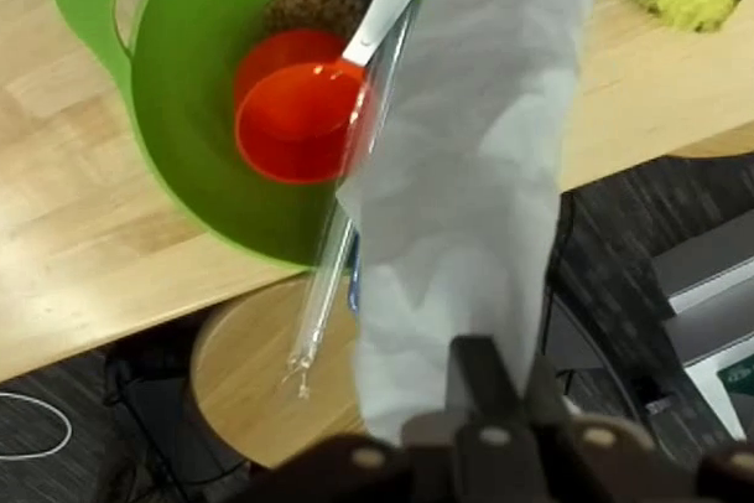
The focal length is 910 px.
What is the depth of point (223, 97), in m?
0.48
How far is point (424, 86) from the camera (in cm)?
17.6
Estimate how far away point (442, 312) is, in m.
0.17
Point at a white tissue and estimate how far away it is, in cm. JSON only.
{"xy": [453, 192], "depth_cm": 16.9}
